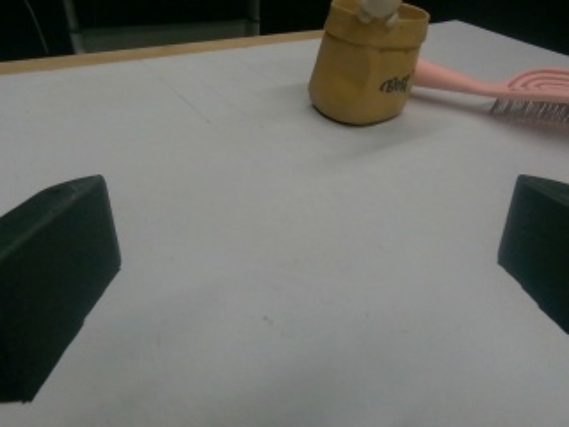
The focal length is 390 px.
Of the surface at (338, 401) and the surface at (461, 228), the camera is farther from the surface at (461, 228).
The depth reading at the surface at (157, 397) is 13.0 centimetres.
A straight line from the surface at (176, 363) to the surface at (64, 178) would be 14.0 centimetres long.
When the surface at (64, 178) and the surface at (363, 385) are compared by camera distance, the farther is the surface at (64, 178).
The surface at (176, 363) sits 14.0 centimetres from the camera.
